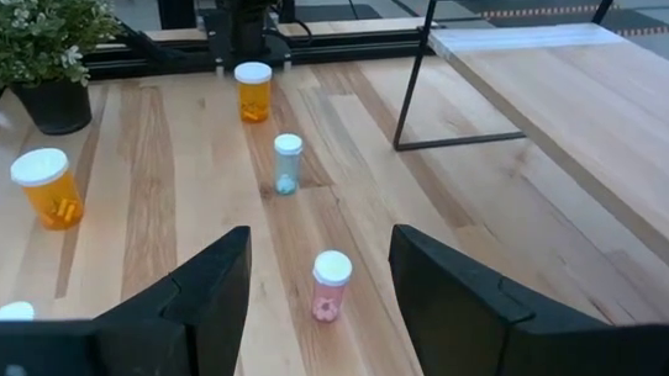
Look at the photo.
Query: how far till the fingertips are even with the pink bottle at (x=331, y=286)
Report lengths in cm.
Result: Measured along the approach axis, the fingertips are short of the pink bottle at (x=331, y=286) by 13.6 centimetres.
Query: right shift needed to reach the pink bottle at (x=331, y=286)?
Result: yep
Query: How far is the pink bottle at (x=331, y=286) displaced vertically from the end effector's aim, in the end effector frame (cm)?
Result: From the hand camera's perspective, the pink bottle at (x=331, y=286) is offset from the gripper centerline by 11.4 centimetres down.
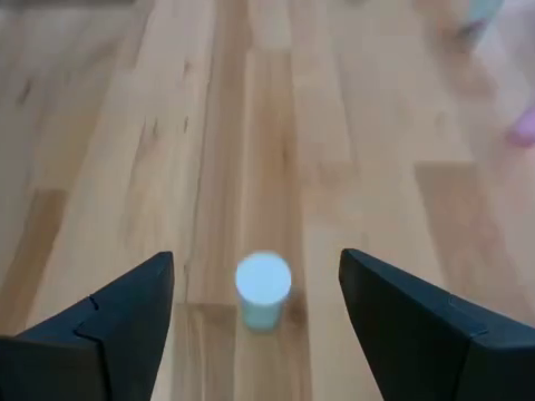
Query: how far till the fingertips are even with the small green medicine bottle at (x=263, y=292)
Report lengths in cm.
Result: Measured along the approach axis, the fingertips are short of the small green medicine bottle at (x=263, y=292) by 4.5 centimetres.
Query: How far is the small green medicine bottle at (x=263, y=292) displaced vertically from the end effector's aim, in the end effector frame (cm)?
Result: From the hand camera's perspective, the small green medicine bottle at (x=263, y=292) is offset from the gripper centerline by 3.9 centimetres down.
